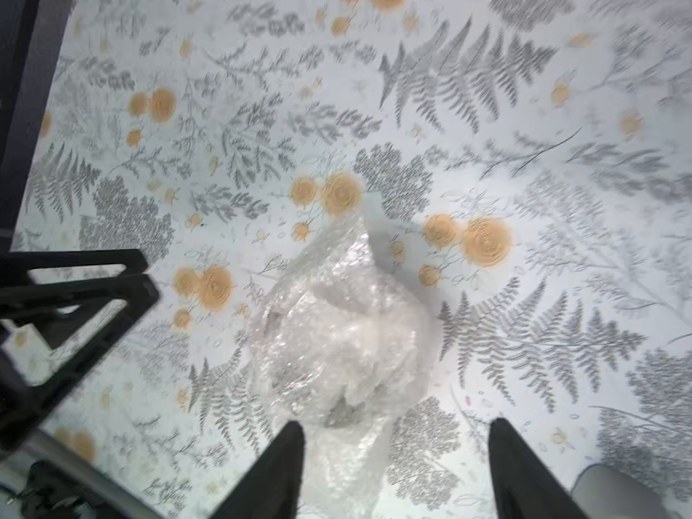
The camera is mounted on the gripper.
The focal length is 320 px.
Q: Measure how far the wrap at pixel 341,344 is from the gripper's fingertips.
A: 14.8 centimetres
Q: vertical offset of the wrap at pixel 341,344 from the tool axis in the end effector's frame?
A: down by 7.3 centimetres
